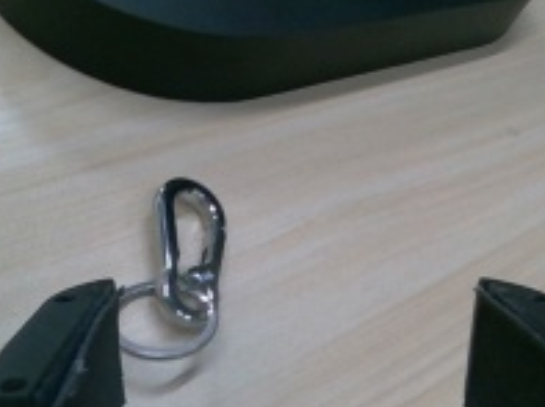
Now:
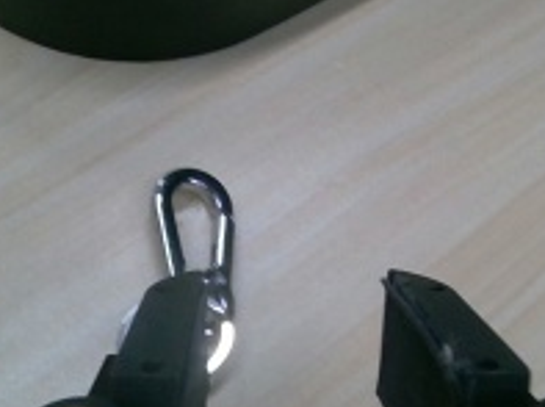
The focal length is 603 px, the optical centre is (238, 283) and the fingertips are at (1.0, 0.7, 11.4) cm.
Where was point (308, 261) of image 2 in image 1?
[288, 280]
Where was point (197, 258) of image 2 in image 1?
[189, 259]
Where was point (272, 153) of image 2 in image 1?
[262, 189]
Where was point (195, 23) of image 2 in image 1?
[210, 69]
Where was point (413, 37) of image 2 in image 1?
[388, 126]
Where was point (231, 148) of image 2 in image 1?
[226, 178]
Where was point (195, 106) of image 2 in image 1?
[198, 140]
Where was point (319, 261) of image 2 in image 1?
[298, 282]
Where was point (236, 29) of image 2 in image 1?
[242, 87]
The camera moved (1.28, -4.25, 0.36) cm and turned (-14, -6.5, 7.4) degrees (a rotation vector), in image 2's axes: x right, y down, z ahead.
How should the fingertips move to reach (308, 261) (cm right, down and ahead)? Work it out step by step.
In image 1: (288, 280)
Lens distortion: small
Corrected for the turn = (288, 280) rotated by (14, 6.5, -7.4) degrees = (350, 117)
Parallax in y = 117 − 261 = -144 px
Pixels from centre = 117 − 283 = -166 px
Depth = (focal length × move down − pixels from centre × move ahead) ÷ parallax = (603 × (-4.25) − (-166) × 0.36) ÷ (-144) = (-2562.75 − (-59.76)) ÷ (-144) = -2502.99 ÷ (-144) = 17.4 cm
Right of the camera = (x − centre x) × depth ÷ focal length = (308 − 238) × 17.4 ÷ 603 = 2.0 cm
Down from the camera = (y − centre y) × depth ÷ focal length = (261 − 283) × 17.4 ÷ 603 = -0.6 cm
Offset = (right, down, depth) − fingertips = (2.0, -0.6, 17.4) − (1.0, 0.7, 11.4) = (1.0, -1.3, 6.0) cm
Between the fingers? no
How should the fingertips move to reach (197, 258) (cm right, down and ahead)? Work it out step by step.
In image 1: (189, 259)
Lens distortion: small
Corrected for the turn = (189, 259) rotated by (14, 6.5, -7.4) degrees = (245, 110)
Parallax in y = 110 − 258 = -148 px
Pixels from centre = 110 − 283 = -173 px
Depth = (focal length × move down − pixels from centre × move ahead) ÷ parallax = (603 × (-4.25) − (-173) × 0.36) ÷ (-148) = (-2562.75 − (-62.28)) ÷ (-148) = -2500.47 ÷ (-148) = 16.9 cm
Right of the camera = (x − centre x) × depth ÷ focal length = (197 − 238) × 16.9 ÷ 603 = -1.1 cm
Down from the camera = (y − centre y) × depth ÷ focal length = (258 − 283) × 16.9 ÷ 603 = -0.7 cm
Offset = (right, down, depth) − fingertips = (-1.1, -0.7, 16.9) − (1.0, 0.7, 11.4) = (-2.1, -1.4, 5.5) cm
Between the fingers? no
